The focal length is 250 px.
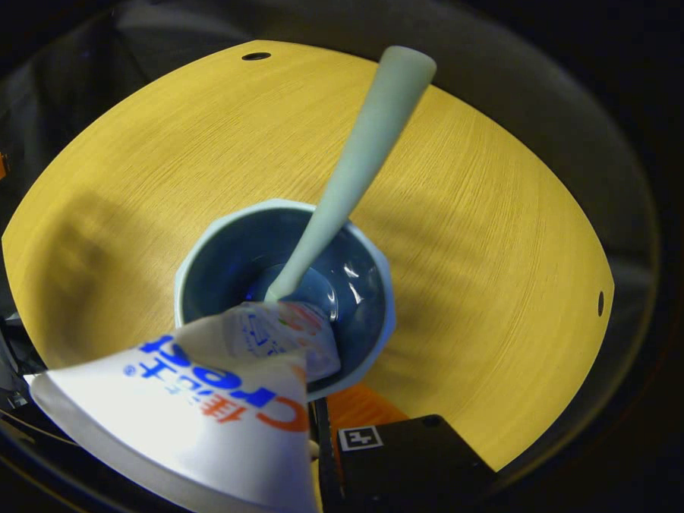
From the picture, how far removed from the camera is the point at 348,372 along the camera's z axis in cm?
7.1

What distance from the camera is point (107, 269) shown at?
0.14 m

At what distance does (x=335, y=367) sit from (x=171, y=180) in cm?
22.6

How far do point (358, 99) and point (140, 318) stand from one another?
0.37 metres

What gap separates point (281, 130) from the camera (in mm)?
216

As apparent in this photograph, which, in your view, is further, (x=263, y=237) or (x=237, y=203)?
(x=237, y=203)

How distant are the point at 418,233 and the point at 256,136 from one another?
189mm

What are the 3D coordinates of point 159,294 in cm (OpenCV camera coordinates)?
(-14.4, 3.5, 15.3)

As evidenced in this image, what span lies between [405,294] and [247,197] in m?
0.16

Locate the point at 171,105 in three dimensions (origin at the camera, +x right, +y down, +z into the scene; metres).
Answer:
(-0.212, -0.240, 0.204)

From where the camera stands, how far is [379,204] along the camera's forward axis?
0.21 meters

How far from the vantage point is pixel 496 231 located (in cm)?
23.1

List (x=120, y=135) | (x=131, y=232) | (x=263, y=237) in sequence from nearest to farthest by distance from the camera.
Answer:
(x=263, y=237) → (x=131, y=232) → (x=120, y=135)

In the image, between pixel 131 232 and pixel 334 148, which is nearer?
pixel 131 232

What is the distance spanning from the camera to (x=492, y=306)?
0.677 ft

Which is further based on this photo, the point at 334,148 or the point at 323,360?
the point at 334,148

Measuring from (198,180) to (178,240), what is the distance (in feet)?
0.23

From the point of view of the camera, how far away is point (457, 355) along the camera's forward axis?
18.8 cm

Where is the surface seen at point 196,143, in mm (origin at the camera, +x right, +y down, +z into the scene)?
(-144, -138, 194)

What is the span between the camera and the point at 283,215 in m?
0.08

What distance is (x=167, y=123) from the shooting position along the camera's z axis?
0.20 meters

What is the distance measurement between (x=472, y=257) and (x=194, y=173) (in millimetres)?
281

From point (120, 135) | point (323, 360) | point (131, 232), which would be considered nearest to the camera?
point (323, 360)
